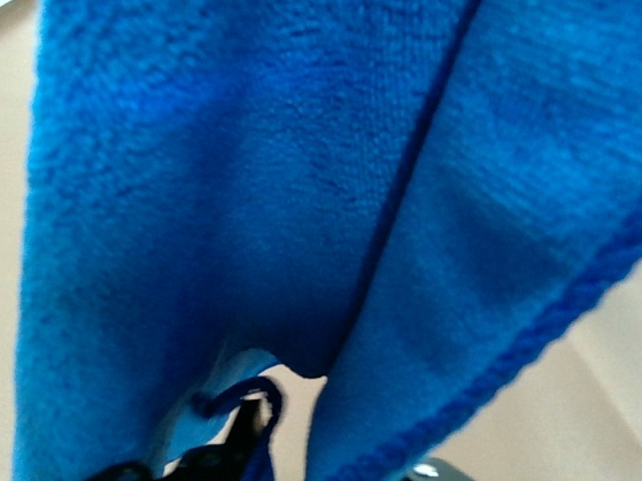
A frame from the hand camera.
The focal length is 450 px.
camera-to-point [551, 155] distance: 7.3 centimeters
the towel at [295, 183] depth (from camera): 10.1 centimeters
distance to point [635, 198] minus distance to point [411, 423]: -2.1 centimeters
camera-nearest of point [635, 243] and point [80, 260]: point [635, 243]
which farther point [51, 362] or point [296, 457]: point [296, 457]
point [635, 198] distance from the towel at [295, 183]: 6.4 centimeters
